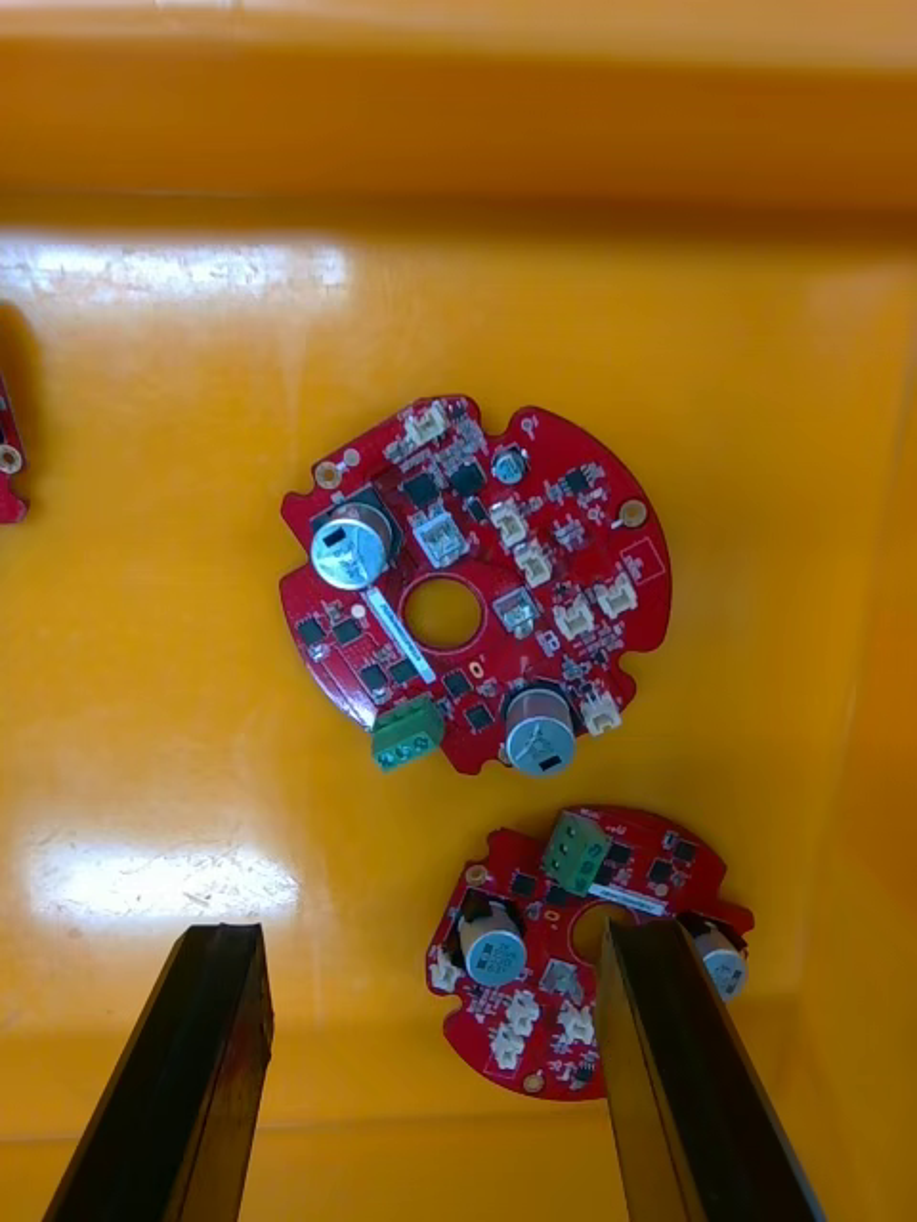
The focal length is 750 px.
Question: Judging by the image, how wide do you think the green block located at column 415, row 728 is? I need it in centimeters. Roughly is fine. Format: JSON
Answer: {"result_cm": 2}

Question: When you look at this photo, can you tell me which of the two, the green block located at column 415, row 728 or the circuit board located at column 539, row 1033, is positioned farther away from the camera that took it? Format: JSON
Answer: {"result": "circuit board"}

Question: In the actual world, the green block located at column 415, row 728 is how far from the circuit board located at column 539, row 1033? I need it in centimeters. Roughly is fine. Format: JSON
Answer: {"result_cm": 11}

